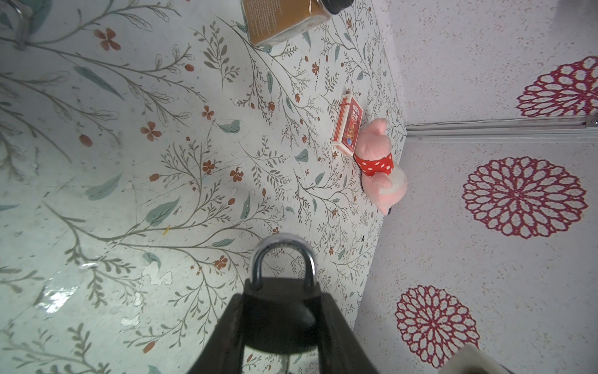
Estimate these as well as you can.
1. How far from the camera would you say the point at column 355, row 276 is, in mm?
About 537 millimeters
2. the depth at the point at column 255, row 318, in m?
About 0.080 meters
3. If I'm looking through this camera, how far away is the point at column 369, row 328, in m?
About 0.604 meters
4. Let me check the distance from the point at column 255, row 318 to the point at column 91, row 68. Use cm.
About 18.6 centimeters
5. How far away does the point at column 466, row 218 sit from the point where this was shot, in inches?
About 22.5 inches
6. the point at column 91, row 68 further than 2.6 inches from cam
Yes
